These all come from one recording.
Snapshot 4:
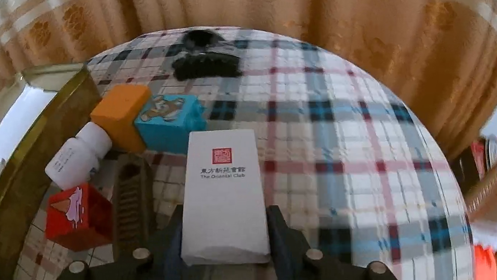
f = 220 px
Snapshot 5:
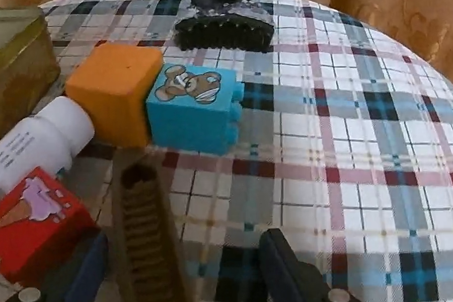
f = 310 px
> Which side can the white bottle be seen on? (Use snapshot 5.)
left
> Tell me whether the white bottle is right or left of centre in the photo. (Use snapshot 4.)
left
